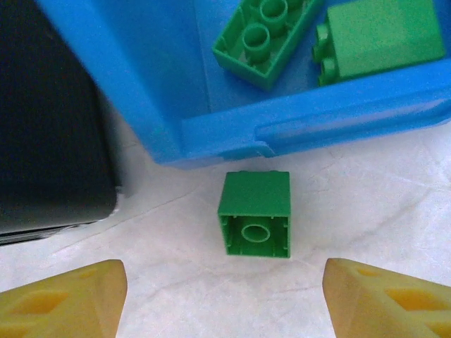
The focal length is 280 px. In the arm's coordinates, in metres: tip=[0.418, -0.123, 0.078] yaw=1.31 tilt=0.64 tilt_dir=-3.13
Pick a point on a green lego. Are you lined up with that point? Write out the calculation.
Green lego: pixel (254, 211)
Going straight down, the gripper lands at: (240, 254)
Offset right in the picture: about 0.009 m
Offset up in the picture: about 0.021 m
Picture right, in the arm's axes = (cos(yaw), sin(yaw)) = (cos(1.31), sin(1.31)) = (0.258, 0.966)
Picture up, in the arm's axes = (-sin(yaw), cos(yaw)) = (-0.966, 0.258)
Move = offset right * picture right + offset up * picture up = 0.009 * (0.258, 0.966) + 0.021 * (-0.966, 0.258) = (-0.018, 0.014) m
Goal = tip + move = (0.418, -0.123) + (-0.018, 0.014) = (0.400, -0.109) m
Distance to move = sqrt((-0.018)^2 + 0.014^2) = 0.023 m
Lined up (within 0.02 m)? 0.023 >= 0.02, so no
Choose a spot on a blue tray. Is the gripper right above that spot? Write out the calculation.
Blue tray: pixel (194, 105)
Going straight down, the gripper lands at: (240, 254)
Offset right in the picture: about -0.017 m
Offset up in the picture: about 0.069 m
Picture right, in the arm's axes = (cos(yaw), sin(yaw)) = (cos(1.31), sin(1.31)) = (0.258, 0.966)
Picture up, in the arm's axes = (-sin(yaw), cos(yaw)) = (-0.966, 0.258)
Move = offset right * picture right + offset up * picture up = -0.017 * (0.258, 0.966) + 0.069 * (-0.966, 0.258) = (-0.071, 0.001) m
Goal = tip + move = (0.418, -0.123) + (-0.071, 0.001) = (0.347, -0.122) m
Distance to move = sqrt((-0.071)^2 + 0.001^2) = 0.071 m
Lined up (within 0.02 m)? 0.071 >= 0.02, so no
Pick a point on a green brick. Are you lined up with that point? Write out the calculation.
Green brick: pixel (256, 46)
Going straight down, the gripper lands at: (240, 254)
Offset right in the picture: about 0.010 m
Offset up in the picture: about 0.104 m
Picture right, in the arm's axes = (cos(yaw), sin(yaw)) = (cos(1.31), sin(1.31)) = (0.258, 0.966)
Picture up, in the arm's axes = (-sin(yaw), cos(yaw)) = (-0.966, 0.258)
Move = offset right * picture right + offset up * picture up = 0.010 * (0.258, 0.966) + 0.104 * (-0.966, 0.258) = (-0.098, 0.036) m
Goal = tip + move = (0.418, -0.123) + (-0.098, 0.036) = (0.320, -0.087) m
Distance to move = sqrt((-0.098)^2 + 0.036^2) = 0.104 m
Lined up (within 0.02 m)? 0.104 >= 0.02, so no
